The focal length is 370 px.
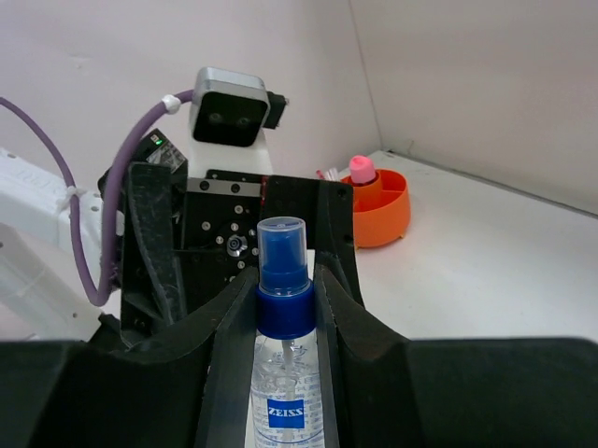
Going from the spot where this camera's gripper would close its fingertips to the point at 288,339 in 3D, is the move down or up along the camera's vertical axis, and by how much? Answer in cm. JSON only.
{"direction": "down", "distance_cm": 2.0}

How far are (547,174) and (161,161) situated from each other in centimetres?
66.8

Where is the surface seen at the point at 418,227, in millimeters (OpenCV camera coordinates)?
(221, 1, 696)

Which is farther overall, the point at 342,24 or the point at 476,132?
the point at 342,24

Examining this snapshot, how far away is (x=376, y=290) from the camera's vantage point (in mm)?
598

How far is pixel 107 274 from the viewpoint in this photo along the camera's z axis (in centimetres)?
22.3

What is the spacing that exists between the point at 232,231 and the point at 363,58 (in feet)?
2.736

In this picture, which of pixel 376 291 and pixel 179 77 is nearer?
pixel 376 291

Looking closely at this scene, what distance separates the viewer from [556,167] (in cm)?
63.5

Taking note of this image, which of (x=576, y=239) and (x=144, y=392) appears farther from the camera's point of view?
(x=576, y=239)

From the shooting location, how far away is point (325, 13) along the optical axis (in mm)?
843

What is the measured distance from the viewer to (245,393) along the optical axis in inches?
4.04

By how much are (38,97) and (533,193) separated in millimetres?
925

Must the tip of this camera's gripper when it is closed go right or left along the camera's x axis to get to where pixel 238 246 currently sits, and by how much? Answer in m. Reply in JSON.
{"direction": "left", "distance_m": 0.035}

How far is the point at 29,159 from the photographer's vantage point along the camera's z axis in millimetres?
668

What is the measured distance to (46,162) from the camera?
68.1cm

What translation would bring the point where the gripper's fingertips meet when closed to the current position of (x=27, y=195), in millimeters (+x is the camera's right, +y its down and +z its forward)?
(-233, -46, 169)

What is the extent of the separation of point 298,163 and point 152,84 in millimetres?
381

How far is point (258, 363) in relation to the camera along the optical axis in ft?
0.436

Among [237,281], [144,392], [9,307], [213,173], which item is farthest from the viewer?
[9,307]

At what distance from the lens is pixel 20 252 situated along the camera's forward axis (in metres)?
0.409

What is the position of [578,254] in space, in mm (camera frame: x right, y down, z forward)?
(413, 41, 542)

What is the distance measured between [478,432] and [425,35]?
2.758 ft

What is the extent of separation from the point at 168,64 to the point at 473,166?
668 mm

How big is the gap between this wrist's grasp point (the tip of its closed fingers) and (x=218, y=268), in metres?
0.090

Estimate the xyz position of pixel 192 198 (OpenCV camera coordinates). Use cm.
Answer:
(-6.7, -1.7, 22.8)

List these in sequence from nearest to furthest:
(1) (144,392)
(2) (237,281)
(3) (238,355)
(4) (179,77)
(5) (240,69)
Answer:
(1) (144,392)
(3) (238,355)
(2) (237,281)
(4) (179,77)
(5) (240,69)
